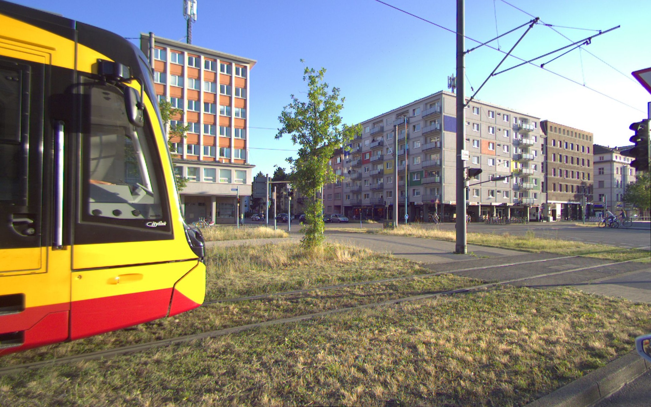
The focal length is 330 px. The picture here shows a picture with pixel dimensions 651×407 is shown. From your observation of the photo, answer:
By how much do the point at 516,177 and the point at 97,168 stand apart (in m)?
73.0

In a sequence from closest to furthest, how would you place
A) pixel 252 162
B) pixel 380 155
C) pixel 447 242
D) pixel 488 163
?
1. pixel 447 242
2. pixel 252 162
3. pixel 488 163
4. pixel 380 155

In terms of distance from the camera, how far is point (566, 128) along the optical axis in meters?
75.5

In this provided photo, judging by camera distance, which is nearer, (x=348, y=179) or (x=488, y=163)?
(x=488, y=163)

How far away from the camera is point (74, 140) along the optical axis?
16.0 feet

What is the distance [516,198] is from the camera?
65.4 meters

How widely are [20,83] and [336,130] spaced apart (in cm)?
771

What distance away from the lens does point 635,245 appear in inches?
557

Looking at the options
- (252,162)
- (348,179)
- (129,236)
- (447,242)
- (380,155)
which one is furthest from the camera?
(348,179)

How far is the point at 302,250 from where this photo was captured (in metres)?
9.94

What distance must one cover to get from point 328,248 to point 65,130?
275 inches

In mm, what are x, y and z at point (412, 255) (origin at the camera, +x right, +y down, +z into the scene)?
(2718, 1512, 10690)

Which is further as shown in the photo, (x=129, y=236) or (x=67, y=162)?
(x=67, y=162)

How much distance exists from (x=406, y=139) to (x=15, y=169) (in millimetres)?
63220

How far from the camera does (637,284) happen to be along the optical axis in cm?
673

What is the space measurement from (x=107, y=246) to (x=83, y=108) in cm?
127

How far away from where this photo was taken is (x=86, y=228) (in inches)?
127

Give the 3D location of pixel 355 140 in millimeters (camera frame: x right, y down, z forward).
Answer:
(6450, -14522, 76916)

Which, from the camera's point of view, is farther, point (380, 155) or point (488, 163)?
point (380, 155)

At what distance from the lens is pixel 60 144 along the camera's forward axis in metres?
4.85

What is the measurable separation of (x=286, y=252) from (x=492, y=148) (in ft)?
201

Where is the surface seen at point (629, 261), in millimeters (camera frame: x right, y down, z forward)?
(8952, 1589, 9903)

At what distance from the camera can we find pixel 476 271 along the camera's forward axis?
823cm
